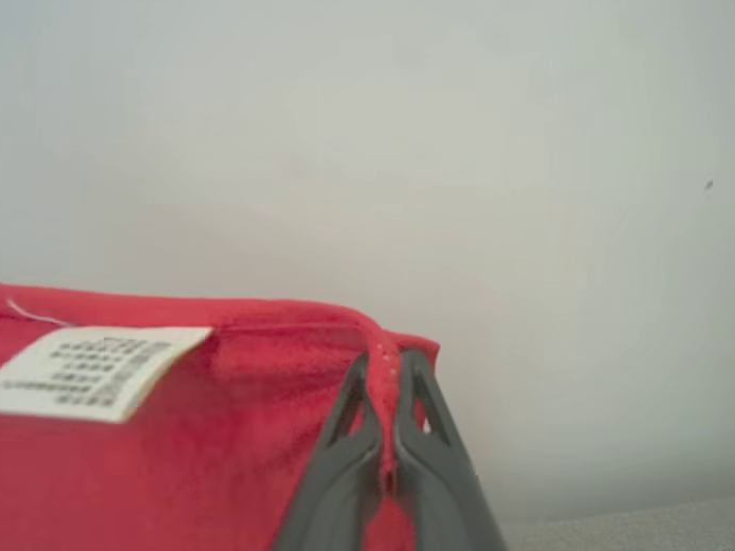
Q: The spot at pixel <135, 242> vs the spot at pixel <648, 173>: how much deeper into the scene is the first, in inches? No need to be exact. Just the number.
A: 3
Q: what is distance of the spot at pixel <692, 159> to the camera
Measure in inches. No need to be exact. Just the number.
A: 15
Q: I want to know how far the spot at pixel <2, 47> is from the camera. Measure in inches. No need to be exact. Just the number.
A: 16
